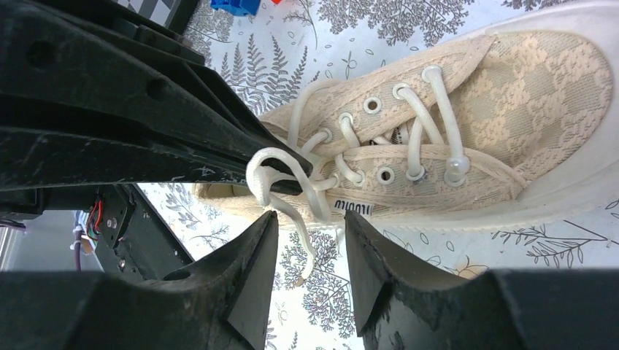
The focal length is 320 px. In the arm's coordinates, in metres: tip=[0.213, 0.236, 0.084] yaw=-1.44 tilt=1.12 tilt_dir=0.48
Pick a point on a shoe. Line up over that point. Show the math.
Shoe: pixel (504, 140)
Going straight down, the gripper lands at: (325, 217)
Error right in the image ≈ 0.078 m
Error up in the image ≈ 0.035 m
Image right, in the arm's axes = (cos(yaw), sin(yaw)) = (cos(-1.44), sin(-1.44)) = (0.130, -0.991)
Image up, in the arm's axes = (-sin(yaw), cos(yaw)) = (0.991, 0.130)
Move = error right × image right + error up × image up = 0.078 × (0.130, -0.991) + 0.035 × (0.991, 0.130) = (0.045, -0.073) m
Goal = tip + move = (0.213, 0.236) + (0.045, -0.073) = (0.258, 0.163) m
Distance to move = √(0.045² + (-0.073)²) = 0.086 m
Lined up before the move (within 0.02 m)? 0.086 ≥ 0.02, so no
